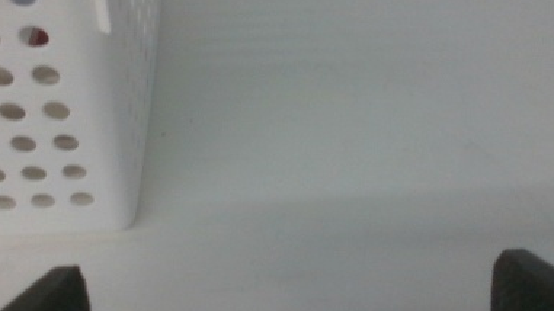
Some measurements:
1. what is distance of the dustbin @ 29,137 to the camera
I'd say 23.9 cm.
2. what is distance of pixel 498,301 to the camera
I'd say 11.7 cm.
3. what is distance of pixel 484,199 to the camera
I'd say 30.1 cm.
4. what is distance of pixel 162,106 to the camera
I'd say 35.3 cm.
5. what is distance of pixel 335,227 to the camera
I'd say 28.8 cm.
6. what is distance of pixel 412,15 to the camera
I'd say 42.8 cm.
